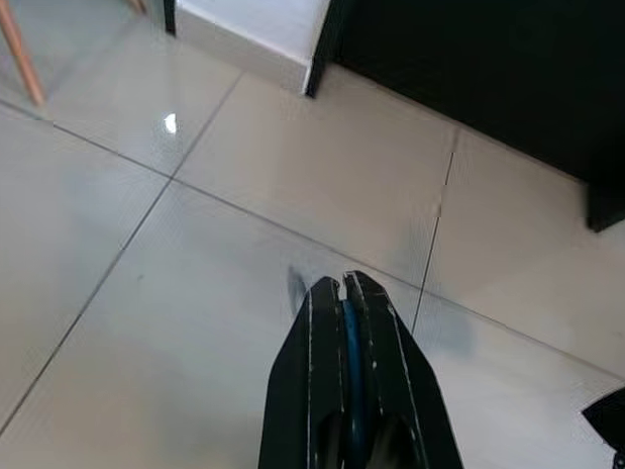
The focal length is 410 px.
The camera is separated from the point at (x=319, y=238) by 884 millimeters.
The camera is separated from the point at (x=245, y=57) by 992 millimeters.
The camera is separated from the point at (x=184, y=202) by 858 millimeters.
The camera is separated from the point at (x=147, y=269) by 792 millimeters.
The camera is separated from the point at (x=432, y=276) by 902 millimeters.
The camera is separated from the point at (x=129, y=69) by 954 millimeters.
